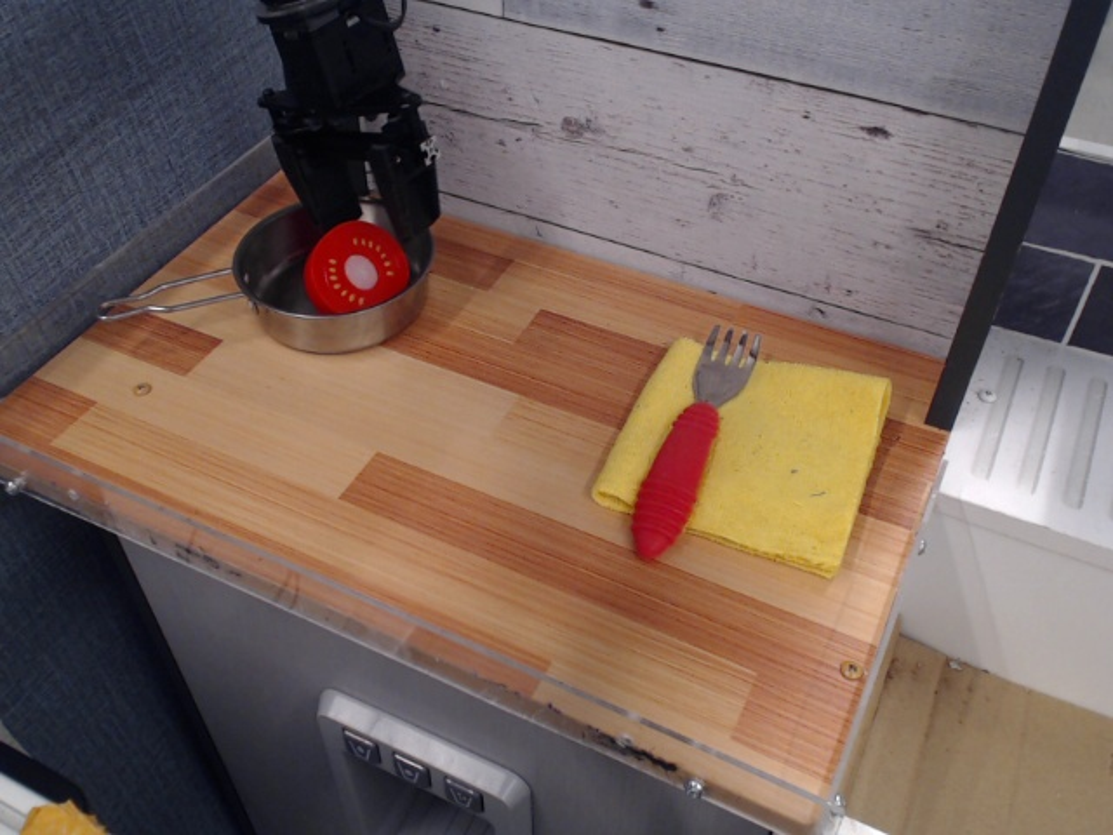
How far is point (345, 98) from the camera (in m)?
0.47
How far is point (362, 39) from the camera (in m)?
0.47
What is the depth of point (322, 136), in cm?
49.9
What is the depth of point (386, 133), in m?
0.47
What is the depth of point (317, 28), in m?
0.45
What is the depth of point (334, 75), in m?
0.46
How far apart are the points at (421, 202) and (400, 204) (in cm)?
2.1
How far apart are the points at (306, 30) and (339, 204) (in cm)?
10.2
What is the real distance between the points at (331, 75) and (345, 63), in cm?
1.0
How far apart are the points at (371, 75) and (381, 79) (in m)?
0.007
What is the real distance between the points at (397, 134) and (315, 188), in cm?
7.3
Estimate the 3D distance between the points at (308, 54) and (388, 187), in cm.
6.4
